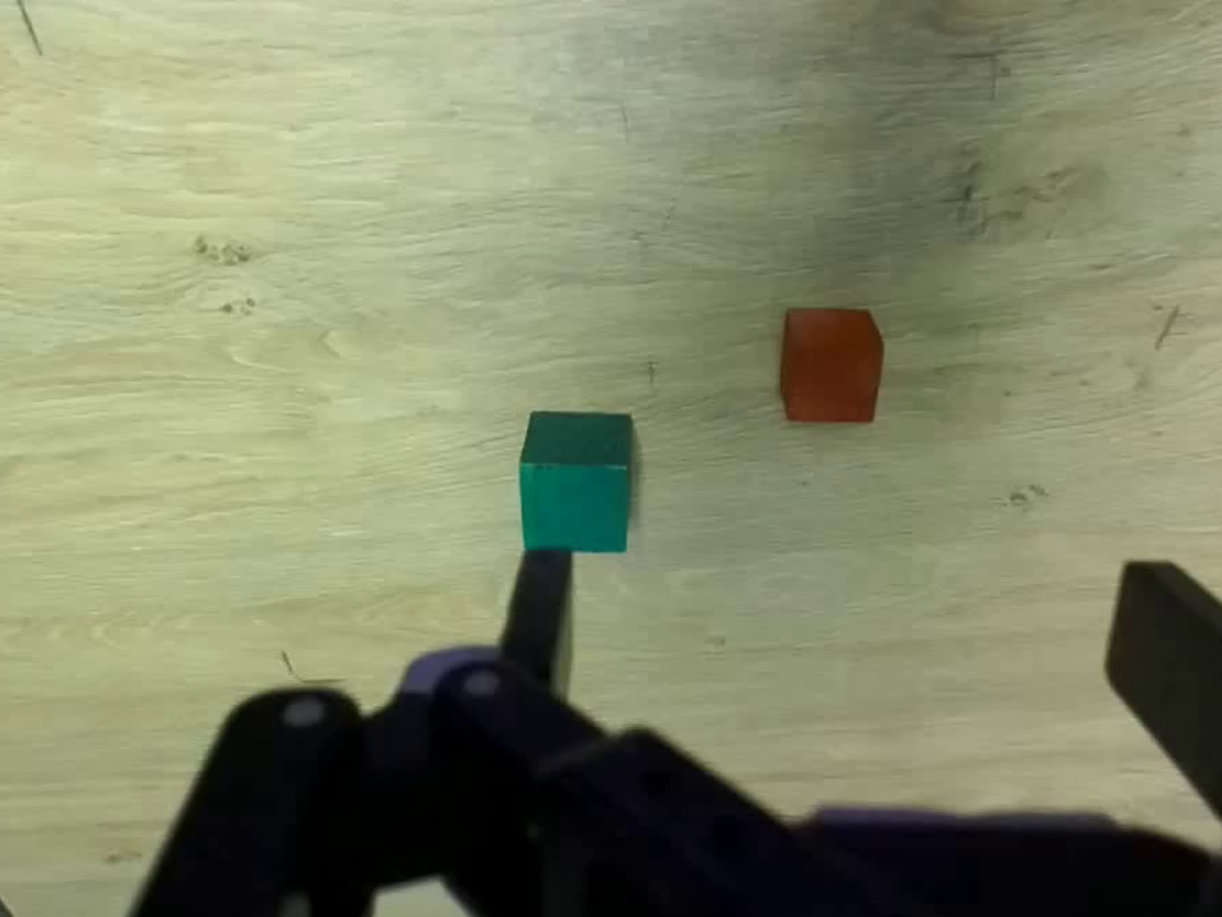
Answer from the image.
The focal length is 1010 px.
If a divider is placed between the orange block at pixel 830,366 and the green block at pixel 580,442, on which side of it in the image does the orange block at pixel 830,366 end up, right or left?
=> right
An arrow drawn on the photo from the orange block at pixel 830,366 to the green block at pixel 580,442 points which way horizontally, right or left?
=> left
